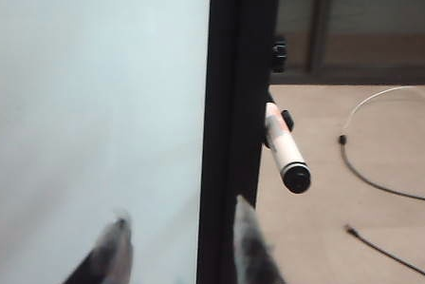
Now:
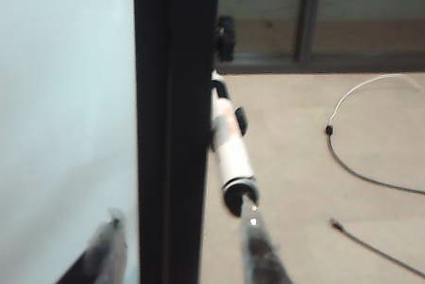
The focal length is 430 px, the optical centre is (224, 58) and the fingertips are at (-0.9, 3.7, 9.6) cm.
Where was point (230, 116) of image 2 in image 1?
[279, 116]
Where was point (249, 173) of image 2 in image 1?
[301, 159]
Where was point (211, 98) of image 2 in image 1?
[266, 100]
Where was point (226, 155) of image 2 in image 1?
[281, 145]
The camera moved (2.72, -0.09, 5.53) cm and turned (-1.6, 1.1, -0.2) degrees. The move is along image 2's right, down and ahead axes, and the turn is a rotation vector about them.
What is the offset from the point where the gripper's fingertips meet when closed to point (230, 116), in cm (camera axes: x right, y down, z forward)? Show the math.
Match in image 1: (279, 116)
Lens distortion: small
Corrected for the turn = (279, 116) rotated by (1.6, -1.1, 0.2) degrees = (270, 104)
Disparity in x = 270 − 230 = 40 px
Pixels from centre = 270 − 224 = 46 px
Depth = (focal length × move right − pixels from centre × move ahead) ÷ disparity = (430 × 2.72 − 46 × 5.53) ÷ 40 = (1169.6 − 254.38) ÷ 40 = 915.22 ÷ 40 = 22.9 cm
Right of the camera = (x − centre x) × depth ÷ focal length = (230 − 224) × 22.9 ÷ 430 = 0.3 cm
Down from the camera = (y − centre y) × depth ÷ focal length = (116 − 58) × 22.9 ÷ 430 = 3.1 cm
From the fingertips = (right, down, depth) − fingertips = (0.3, 3.1, 22.9) − (-0.9, 3.7, 9.6) = (1.2, -0.6, 13.3) cm
Between the fingers? no
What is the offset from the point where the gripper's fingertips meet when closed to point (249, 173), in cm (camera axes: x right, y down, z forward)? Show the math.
Match in image 1: (301, 159)
Lens distortion: small
Corrected for the turn = (301, 159) rotated by (1.6, -1.1, 0.2) degrees = (292, 146)
Disparity in x = 292 − 249 = 43 px
Pixels from centre = 292 − 224 = 68 px
Depth = (focal length × move right − pixels from centre × move ahead) ÷ disparity = (430 × 2.72 − 68 × 5.53) ÷ 43 = (1169.6 − 376.04) ÷ 43 = 793.56 ÷ 43 = 18.5 cm
Right of the camera = (x − centre x) × depth ÷ focal length = (249 − 224) × 18.5 ÷ 430 = 1.1 cm
Down from the camera = (y − centre y) × depth ÷ focal length = (173 − 58) × 18.5 ÷ 430 = 4.9 cm
From the fingertips = (right, down, depth) − fingertips = (1.1, 4.9, 18.5) − (-0.9, 3.7, 9.6) = (2.0, 1.2, 8.9) cm
Between the fingers? no
